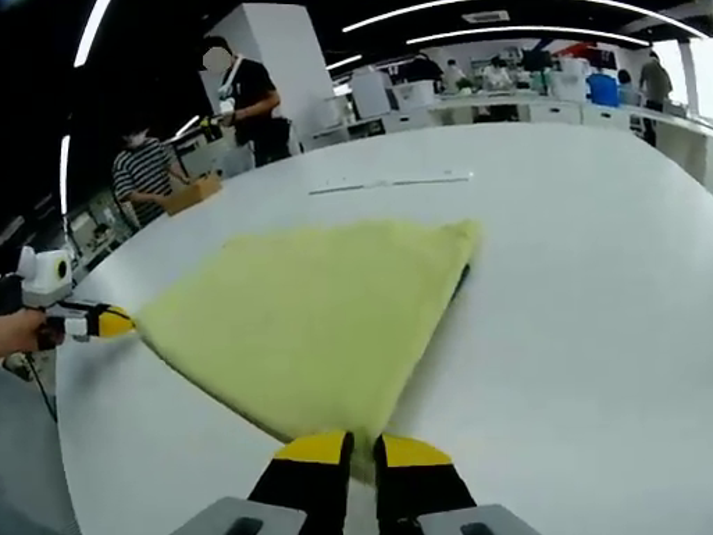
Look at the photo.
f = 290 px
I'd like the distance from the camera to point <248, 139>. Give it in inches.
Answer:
Roughly 54.9 in
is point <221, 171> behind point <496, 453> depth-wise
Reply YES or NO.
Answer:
YES
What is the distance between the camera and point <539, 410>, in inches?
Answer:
Roughly 4.2 in
